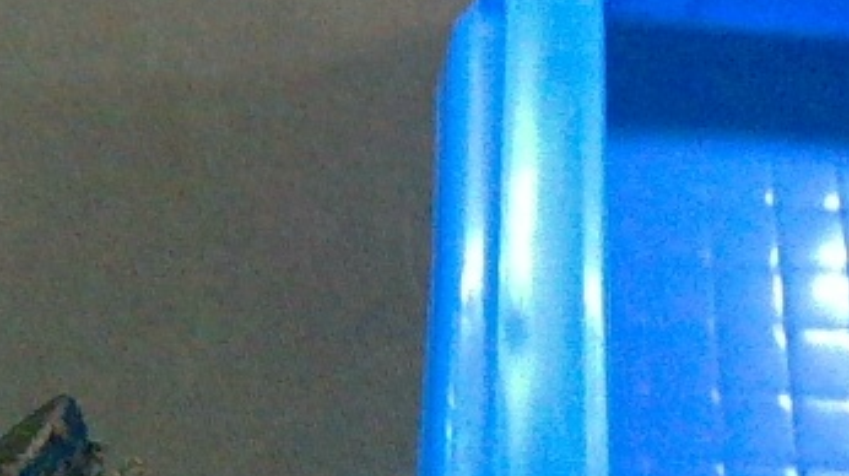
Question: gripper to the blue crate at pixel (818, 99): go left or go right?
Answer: Right

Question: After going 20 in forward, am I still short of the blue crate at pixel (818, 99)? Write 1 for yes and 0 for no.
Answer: 0

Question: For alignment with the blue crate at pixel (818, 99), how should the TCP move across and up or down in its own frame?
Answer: 4.7 in right / 2.4 in down

